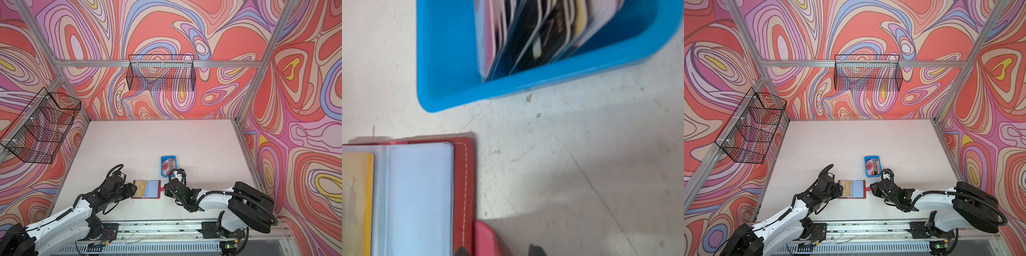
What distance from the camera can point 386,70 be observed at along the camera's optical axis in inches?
7.78

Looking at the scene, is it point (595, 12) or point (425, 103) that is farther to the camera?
point (425, 103)

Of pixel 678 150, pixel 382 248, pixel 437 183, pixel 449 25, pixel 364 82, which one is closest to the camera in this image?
pixel 678 150

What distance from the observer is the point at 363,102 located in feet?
0.714

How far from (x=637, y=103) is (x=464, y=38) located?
0.082 meters

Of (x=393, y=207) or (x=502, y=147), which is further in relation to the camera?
(x=393, y=207)

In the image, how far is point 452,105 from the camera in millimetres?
96

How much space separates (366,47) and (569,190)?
0.211 metres

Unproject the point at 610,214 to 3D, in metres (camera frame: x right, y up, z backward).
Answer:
(0.036, -0.030, -0.102)

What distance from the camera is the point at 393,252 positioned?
162mm

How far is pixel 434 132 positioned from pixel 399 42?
8.0cm

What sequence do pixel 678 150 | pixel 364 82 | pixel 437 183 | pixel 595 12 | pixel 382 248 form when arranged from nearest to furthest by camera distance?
pixel 595 12 → pixel 678 150 → pixel 437 183 → pixel 382 248 → pixel 364 82

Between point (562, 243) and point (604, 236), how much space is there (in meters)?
0.018

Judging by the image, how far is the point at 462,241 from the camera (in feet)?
0.440

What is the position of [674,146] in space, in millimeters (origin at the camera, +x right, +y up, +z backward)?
(54, -5, -92)

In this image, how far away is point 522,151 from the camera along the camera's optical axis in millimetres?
125

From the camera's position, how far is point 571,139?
112mm

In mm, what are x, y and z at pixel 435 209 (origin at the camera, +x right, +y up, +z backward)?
(-44, -42, -145)

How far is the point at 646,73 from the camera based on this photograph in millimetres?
97

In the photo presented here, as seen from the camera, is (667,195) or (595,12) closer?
(595,12)

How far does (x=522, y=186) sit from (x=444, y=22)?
0.266 ft

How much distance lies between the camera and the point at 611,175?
10.2 centimetres
